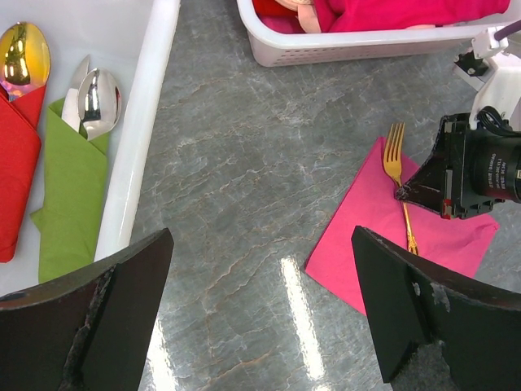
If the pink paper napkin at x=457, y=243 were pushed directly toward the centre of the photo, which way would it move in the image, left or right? left
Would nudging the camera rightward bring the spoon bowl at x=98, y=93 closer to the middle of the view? no
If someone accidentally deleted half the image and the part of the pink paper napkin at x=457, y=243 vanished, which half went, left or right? right
